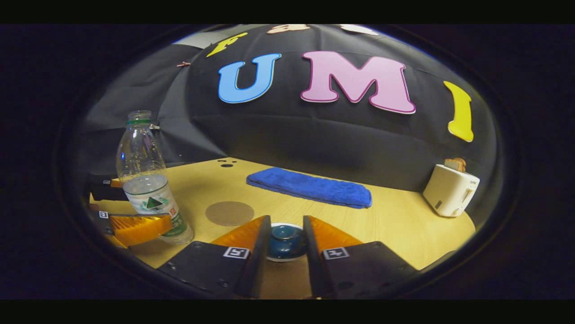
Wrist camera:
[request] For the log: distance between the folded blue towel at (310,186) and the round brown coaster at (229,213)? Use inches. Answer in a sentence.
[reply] The distance of the folded blue towel at (310,186) from the round brown coaster at (229,213) is about 8.8 inches.
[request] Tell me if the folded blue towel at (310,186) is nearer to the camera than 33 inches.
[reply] yes
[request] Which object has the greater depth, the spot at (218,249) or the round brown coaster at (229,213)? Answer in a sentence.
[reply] Ranking the spot at (218,249) and the round brown coaster at (229,213) by depth, the farther comes out as the round brown coaster at (229,213).
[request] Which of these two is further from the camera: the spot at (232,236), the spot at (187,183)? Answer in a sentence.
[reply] Comparing the spot at (232,236) with the spot at (187,183), the object at greater depth is the spot at (187,183).
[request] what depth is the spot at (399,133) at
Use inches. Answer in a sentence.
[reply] Looking through the camera, the spot at (399,133) is about 13.2 inches away.
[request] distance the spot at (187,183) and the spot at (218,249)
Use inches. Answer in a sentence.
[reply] The vector from the spot at (187,183) to the spot at (218,249) has a length of 15.9 inches.
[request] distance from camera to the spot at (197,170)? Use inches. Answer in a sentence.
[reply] The range from the camera to the spot at (197,170) is 19.0 inches.
